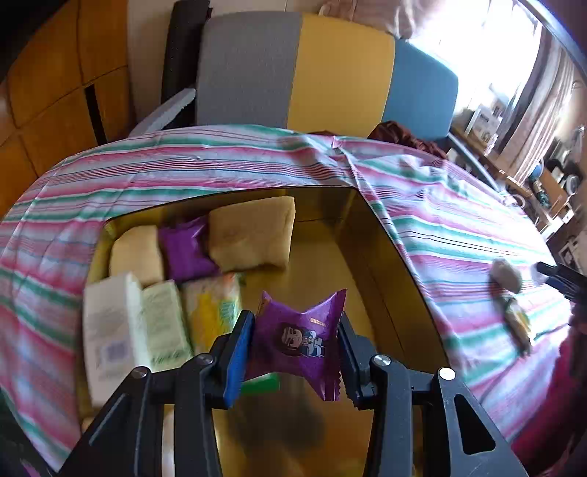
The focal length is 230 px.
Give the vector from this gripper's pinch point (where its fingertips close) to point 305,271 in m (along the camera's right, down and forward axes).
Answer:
(0.014, -0.020, 0.093)

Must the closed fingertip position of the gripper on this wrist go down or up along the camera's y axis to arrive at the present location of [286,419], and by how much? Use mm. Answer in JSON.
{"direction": "down", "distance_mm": 93}

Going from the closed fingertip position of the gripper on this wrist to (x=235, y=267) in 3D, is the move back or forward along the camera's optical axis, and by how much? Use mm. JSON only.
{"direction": "forward", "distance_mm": 70}

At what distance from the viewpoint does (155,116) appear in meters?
0.47

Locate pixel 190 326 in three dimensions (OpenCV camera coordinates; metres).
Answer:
(-0.078, 0.054, 0.156)

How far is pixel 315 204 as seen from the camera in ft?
0.78

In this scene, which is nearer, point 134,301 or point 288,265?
point 134,301

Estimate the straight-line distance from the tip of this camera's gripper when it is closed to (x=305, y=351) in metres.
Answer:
0.04

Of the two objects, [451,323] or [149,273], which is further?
[451,323]

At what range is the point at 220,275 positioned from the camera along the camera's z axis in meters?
0.19

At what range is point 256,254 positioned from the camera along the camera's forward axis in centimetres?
19.5

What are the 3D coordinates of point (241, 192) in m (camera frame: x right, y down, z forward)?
(-0.047, -0.062, 0.205)

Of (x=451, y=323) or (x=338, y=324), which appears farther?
(x=451, y=323)

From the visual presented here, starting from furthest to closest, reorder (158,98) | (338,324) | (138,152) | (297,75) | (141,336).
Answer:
(158,98)
(297,75)
(138,152)
(141,336)
(338,324)

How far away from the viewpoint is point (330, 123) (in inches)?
30.19

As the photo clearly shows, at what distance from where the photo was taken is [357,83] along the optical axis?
64.1cm

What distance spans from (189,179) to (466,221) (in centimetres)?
49.0

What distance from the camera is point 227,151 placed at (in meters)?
0.33

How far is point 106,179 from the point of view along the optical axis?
27.5 cm

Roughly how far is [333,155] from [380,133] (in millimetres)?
350

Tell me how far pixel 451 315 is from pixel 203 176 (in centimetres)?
37.4

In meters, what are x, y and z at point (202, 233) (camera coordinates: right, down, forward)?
(-0.081, -0.021, 0.193)

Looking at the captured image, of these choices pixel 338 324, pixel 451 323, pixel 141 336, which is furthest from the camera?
pixel 451 323

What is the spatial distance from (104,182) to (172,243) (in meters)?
0.26

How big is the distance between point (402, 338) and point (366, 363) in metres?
0.14

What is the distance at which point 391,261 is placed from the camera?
190mm

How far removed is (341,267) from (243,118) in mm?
789
